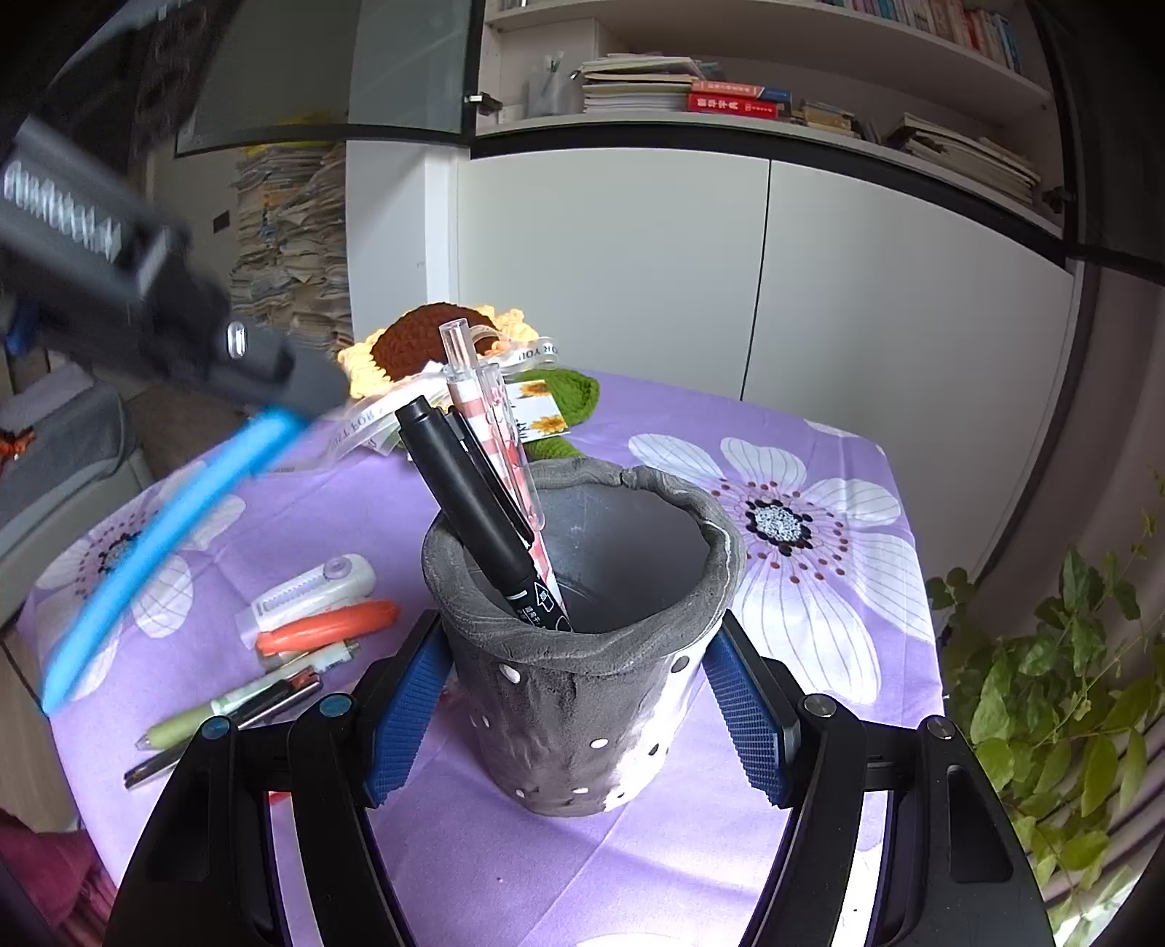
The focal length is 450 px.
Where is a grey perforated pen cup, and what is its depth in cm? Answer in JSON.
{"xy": [576, 714], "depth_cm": 8.0}
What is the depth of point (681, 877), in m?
0.104
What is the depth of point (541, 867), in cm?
10.7
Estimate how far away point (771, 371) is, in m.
0.598
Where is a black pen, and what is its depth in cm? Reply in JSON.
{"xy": [459, 484], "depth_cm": 8.8}
